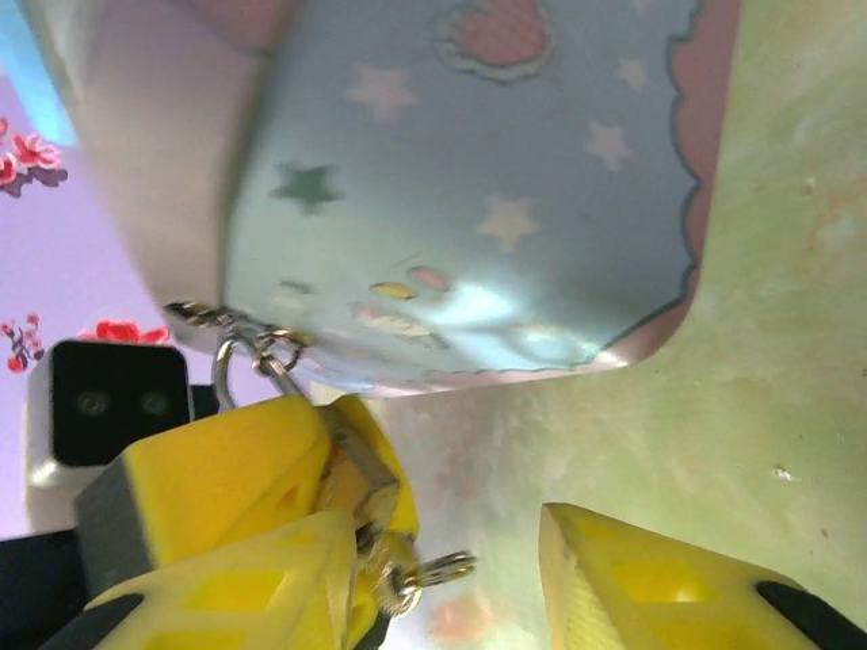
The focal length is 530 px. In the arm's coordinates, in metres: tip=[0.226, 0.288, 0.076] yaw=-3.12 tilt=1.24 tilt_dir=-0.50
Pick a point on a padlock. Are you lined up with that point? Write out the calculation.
Padlock: pixel (355, 463)
Where the gripper would land if lowered straight down: (723, 489)
Offset right in the picture ≈ -0.014 m
Offset up in the picture ≈ 0.010 m
Picture right, in the arm's axes = (cos(yaw), sin(yaw)) = (cos(-3.12), sin(-3.12)) = (-1.000, -0.022)
Picture up, in the arm's axes = (-sin(yaw), cos(yaw)) = (0.022, -1.000)
Move = offset right * picture right + offset up * picture up = -0.014 * (-1.000, -0.022) + 0.010 * (0.022, -1.000) = (0.014, -0.010) m
Target = tip + move = (0.226, 0.288) + (0.014, -0.010) = (0.240, 0.278) m
Length of the move = sqrt(0.014^2 + (-0.010)^2) = 0.017 m
Lined up (within 0.02 m)? 0.017 < 0.02, so yes
